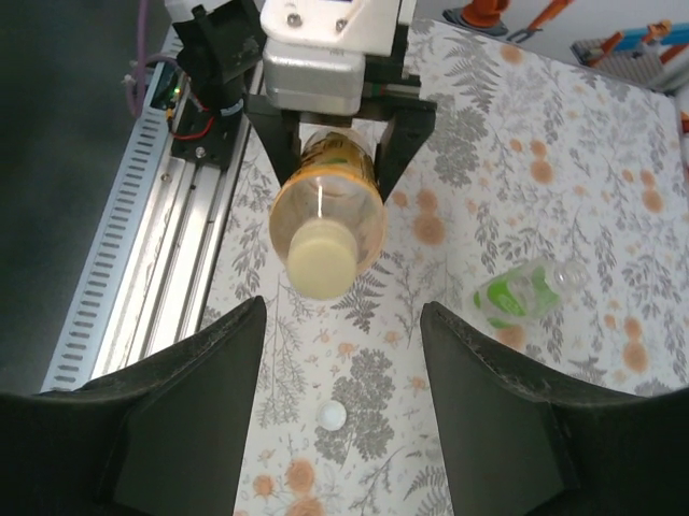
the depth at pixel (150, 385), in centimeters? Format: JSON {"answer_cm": 7.4}
